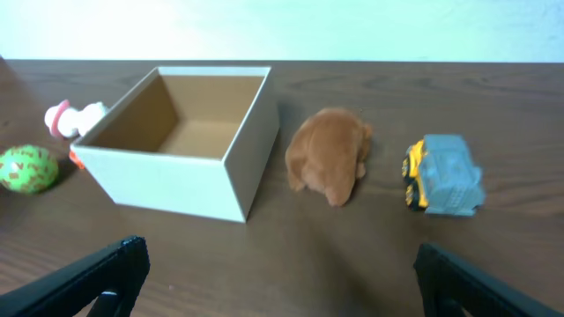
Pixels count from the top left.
Query: If you packed items into a bag while scanning the picture left to right, would the green ball go in after the brown plush toy?
Result: no
Query: Suppose a robot drags the green ball a little to the left. Relative to the image, is that away from the centre or toward the centre?
Result: away from the centre
